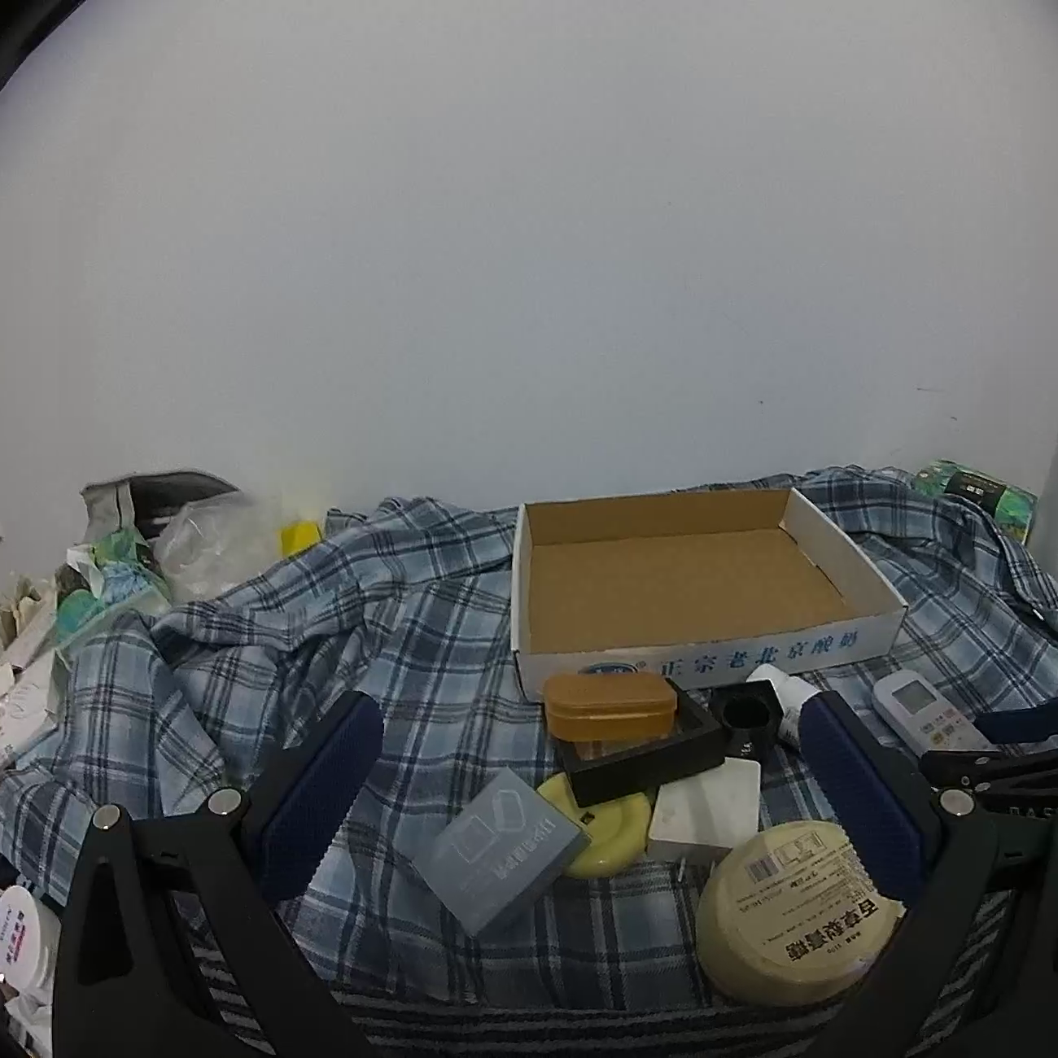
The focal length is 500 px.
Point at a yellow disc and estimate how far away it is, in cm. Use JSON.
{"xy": [614, 823], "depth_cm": 19.7}
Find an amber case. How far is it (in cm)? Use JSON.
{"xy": [609, 705], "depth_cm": 21.4}
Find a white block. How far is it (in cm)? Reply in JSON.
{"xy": [707, 806], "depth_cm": 18.9}
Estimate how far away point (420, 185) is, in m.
0.329
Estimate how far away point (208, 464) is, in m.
0.407
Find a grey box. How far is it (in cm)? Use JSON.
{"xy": [504, 851], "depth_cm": 16.8}
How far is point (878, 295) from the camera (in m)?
0.445
